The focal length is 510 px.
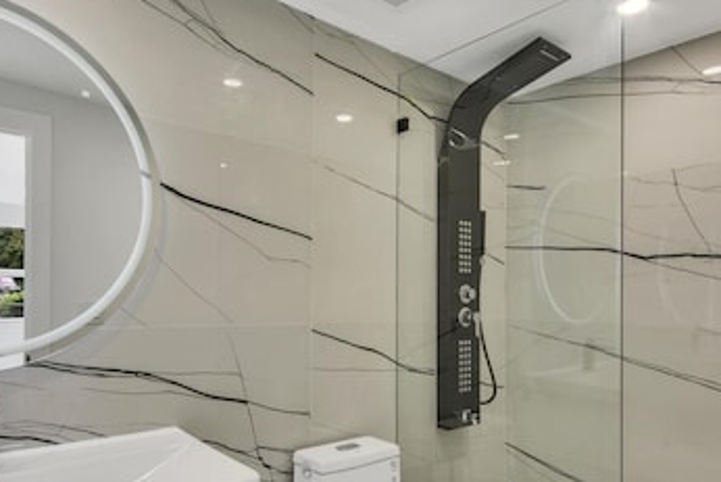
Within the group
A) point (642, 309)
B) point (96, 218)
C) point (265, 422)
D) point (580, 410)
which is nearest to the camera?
point (96, 218)

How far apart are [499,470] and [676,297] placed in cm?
98

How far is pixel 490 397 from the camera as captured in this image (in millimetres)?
2088

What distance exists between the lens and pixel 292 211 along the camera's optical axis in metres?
1.71

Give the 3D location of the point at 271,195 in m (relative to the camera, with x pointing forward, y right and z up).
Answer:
(1.66, -0.30, 0.14)

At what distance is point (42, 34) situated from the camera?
4.10ft

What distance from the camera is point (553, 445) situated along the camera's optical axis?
1.90 metres

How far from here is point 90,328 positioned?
1234 millimetres

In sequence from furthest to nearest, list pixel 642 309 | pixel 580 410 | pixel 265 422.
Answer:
pixel 642 309 → pixel 580 410 → pixel 265 422

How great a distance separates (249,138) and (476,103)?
1008mm

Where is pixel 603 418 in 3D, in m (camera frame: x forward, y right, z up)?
(1.78, 0.82, -0.62)

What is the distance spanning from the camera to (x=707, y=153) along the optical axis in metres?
2.16

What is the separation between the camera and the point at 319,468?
1.53 m

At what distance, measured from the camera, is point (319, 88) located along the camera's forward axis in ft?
6.10

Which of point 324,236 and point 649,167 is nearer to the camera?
point 324,236

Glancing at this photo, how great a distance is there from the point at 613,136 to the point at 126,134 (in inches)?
60.9

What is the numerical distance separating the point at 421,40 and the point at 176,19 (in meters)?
0.97

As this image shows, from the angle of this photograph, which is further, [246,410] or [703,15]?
[703,15]

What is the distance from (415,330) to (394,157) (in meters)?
0.70

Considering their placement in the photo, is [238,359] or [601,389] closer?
[238,359]

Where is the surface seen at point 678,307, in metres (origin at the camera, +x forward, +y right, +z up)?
(2.13, 1.23, -0.28)

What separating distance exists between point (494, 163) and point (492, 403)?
969 millimetres

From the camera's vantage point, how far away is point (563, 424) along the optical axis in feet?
6.18
